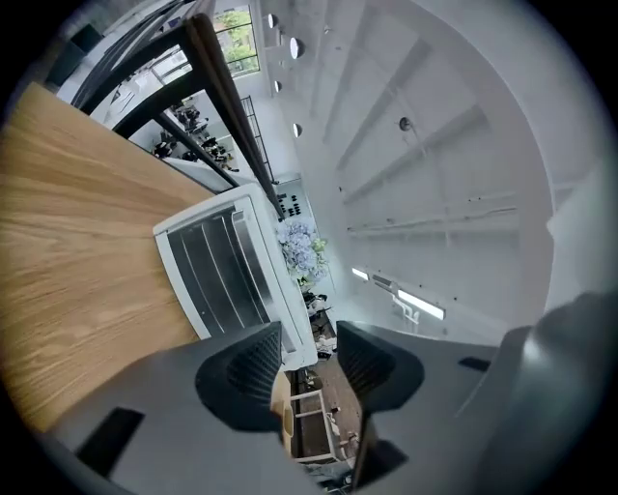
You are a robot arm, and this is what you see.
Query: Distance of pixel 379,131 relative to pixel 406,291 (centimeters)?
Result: Around 374.5 centimeters.
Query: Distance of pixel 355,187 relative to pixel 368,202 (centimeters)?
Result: Around 89.7 centimeters.
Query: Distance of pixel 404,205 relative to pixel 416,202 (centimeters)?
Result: Around 39.3 centimeters.
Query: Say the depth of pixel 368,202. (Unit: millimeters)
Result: Estimated at 4358 millimeters.
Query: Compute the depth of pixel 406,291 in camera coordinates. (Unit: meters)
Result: It's 2.653 meters away.
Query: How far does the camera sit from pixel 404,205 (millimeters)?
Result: The camera is 2902 millimeters from pixel 404,205.
